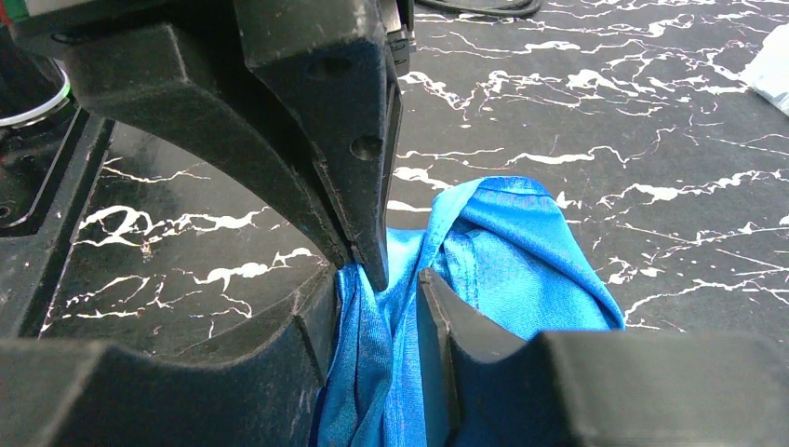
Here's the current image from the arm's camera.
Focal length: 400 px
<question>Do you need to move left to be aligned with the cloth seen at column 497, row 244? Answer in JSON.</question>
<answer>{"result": false}</answer>
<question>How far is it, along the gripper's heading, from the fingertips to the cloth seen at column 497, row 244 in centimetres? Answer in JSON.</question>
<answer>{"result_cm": 3.6}</answer>
